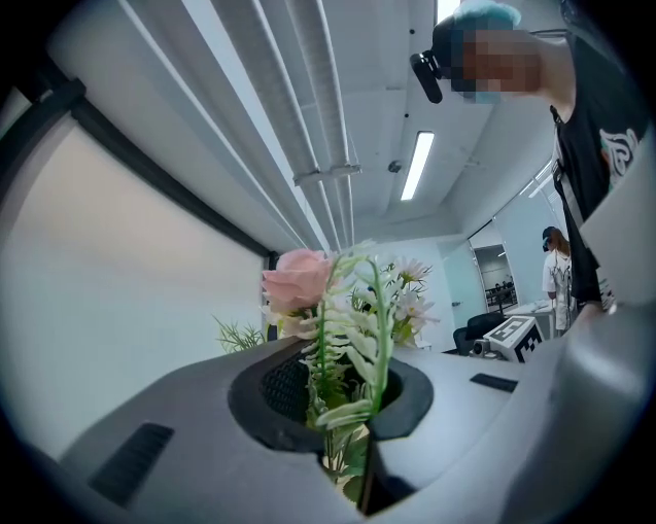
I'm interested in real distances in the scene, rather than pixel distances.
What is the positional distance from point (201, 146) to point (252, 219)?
0.567m

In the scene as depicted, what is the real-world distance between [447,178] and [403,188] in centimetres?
150.9

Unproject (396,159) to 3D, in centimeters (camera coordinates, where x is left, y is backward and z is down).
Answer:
(-118.5, -223.5, -176.5)

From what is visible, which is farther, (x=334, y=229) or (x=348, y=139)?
(x=348, y=139)

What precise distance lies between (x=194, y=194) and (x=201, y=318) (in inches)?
27.10

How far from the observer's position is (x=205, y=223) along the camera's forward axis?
2.616 feet

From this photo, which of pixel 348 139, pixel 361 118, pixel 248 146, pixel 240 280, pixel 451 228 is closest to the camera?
pixel 248 146

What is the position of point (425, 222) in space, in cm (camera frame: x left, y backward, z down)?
(-243.7, -342.7, -97.0)

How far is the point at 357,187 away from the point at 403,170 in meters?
0.936

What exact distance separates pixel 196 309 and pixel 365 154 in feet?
9.253

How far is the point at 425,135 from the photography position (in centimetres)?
130.7

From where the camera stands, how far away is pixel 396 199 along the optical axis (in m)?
3.297

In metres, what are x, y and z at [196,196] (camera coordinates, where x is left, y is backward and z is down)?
(0.729, -0.664, -0.363)

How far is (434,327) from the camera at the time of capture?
2625mm

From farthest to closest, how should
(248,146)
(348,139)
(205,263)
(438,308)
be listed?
(438,308)
(348,139)
(205,263)
(248,146)

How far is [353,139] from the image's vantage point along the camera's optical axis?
75.18 inches

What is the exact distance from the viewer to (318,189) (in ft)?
3.401

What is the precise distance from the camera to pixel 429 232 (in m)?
3.327

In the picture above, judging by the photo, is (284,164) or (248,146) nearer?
(248,146)

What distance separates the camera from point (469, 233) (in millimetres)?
2929

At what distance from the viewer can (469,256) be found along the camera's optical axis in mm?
2917

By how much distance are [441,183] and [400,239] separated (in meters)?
1.591

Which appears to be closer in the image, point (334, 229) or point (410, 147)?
point (334, 229)
